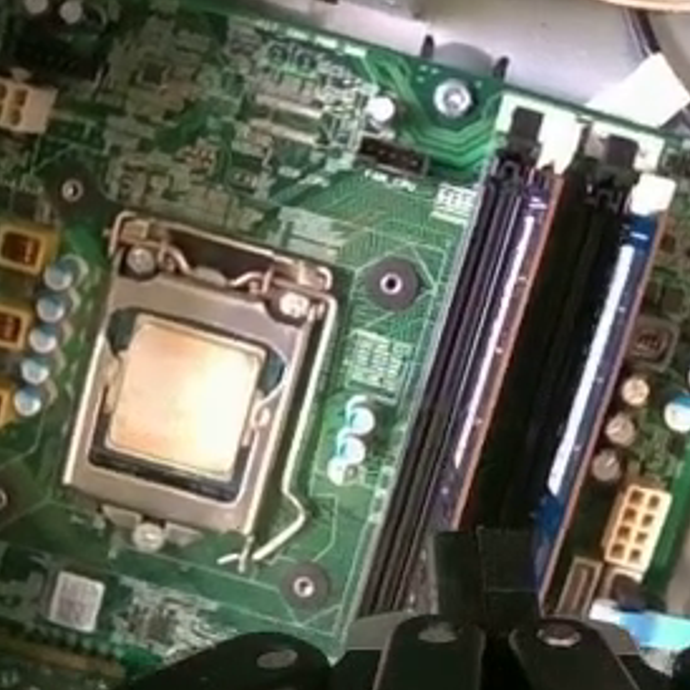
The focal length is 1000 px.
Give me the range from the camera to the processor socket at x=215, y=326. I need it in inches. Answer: Around 8.8 inches.
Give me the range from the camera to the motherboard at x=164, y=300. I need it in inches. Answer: Around 8.8 inches.
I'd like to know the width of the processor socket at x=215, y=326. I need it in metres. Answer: It measures about 0.050 metres.
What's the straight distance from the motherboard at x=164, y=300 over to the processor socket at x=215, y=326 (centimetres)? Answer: approx 1.3 centimetres
